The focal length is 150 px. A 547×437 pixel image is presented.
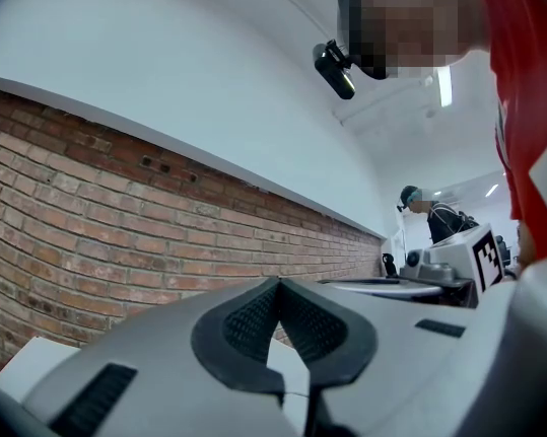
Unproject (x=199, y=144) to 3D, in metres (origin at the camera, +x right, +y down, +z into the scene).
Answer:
(-0.278, -0.271, 0.498)

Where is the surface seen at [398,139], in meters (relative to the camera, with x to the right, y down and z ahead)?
(2.395, -1.462, 2.192)

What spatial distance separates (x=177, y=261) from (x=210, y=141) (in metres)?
0.48

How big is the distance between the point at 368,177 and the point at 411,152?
1532mm

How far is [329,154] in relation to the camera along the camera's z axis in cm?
127.3

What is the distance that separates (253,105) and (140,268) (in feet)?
3.04

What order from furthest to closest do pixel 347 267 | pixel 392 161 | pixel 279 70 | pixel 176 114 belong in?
pixel 392 161, pixel 347 267, pixel 279 70, pixel 176 114

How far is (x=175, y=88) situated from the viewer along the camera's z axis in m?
0.43

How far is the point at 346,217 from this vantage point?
1.27 meters

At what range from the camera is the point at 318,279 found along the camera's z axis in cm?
106.3

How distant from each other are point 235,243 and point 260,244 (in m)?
0.14

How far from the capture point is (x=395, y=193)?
2.53 metres

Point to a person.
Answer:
[430,211]

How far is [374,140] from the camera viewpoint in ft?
7.66

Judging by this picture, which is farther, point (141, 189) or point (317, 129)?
point (317, 129)

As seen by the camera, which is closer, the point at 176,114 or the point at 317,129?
the point at 176,114

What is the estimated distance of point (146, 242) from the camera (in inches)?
17.89

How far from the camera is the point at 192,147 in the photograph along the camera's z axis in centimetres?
49.1
